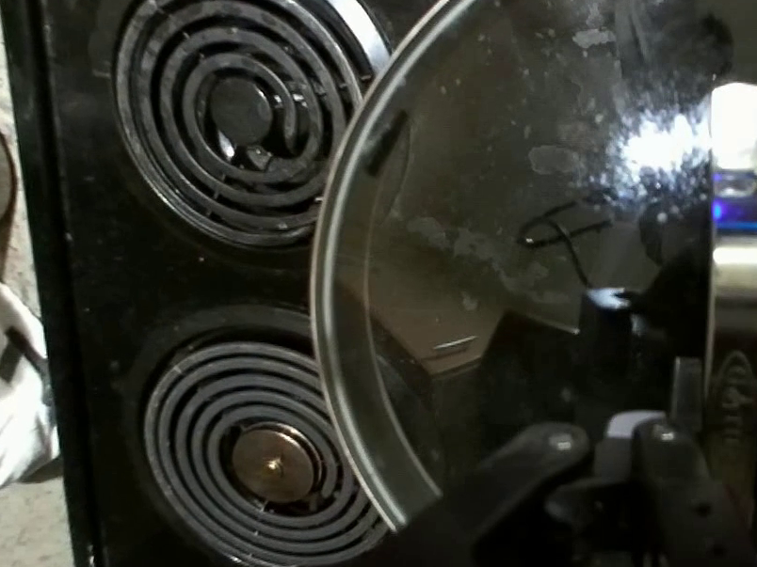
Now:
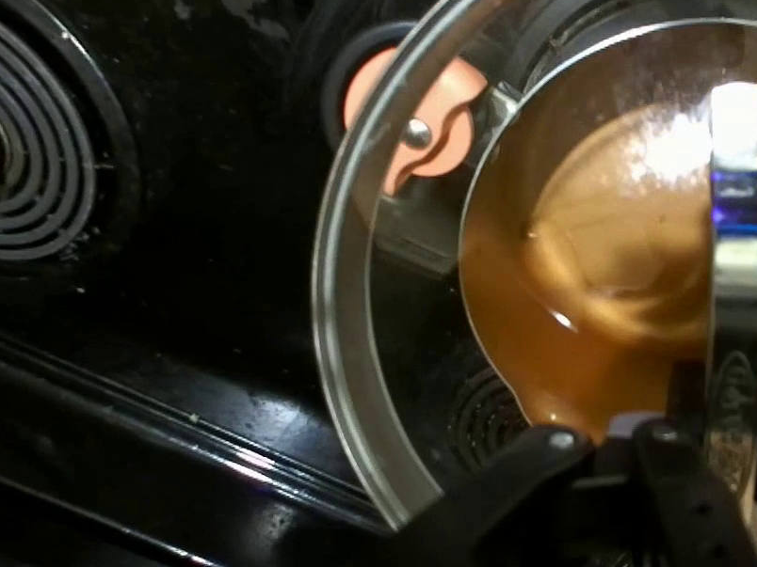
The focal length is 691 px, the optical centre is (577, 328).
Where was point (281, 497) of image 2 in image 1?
out of view
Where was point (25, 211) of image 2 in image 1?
[341, 516]
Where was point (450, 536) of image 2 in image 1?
on the gripper
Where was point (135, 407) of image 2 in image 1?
out of view
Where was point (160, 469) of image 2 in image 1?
out of view
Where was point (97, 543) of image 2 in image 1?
out of view
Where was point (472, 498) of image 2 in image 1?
on the gripper
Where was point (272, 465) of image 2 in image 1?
out of view
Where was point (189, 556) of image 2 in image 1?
out of view
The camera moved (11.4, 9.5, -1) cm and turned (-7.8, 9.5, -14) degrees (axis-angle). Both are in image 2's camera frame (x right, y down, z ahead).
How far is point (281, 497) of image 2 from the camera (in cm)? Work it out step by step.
In image 1: out of view, so can't triangulate
Depth ≈ 58.1 cm
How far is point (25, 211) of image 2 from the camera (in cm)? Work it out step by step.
In image 1: (341, 516)
Lens distortion: small
Without the rotation = (341, 516) rotated by (7.8, -9.5, 14) degrees = (182, 350)
Parallax in x = 182 − 25 = 157 px
Pixels from centre = 182 − 577 = -395 px
Depth = (focal length × move right − pixels from centre × move ahead) / parallax = (691 × 11.4 − (-395) × (-1)) / 157 = (7877.4 − 395) / 157 = 7482.4 / 157 = 47.7 cm
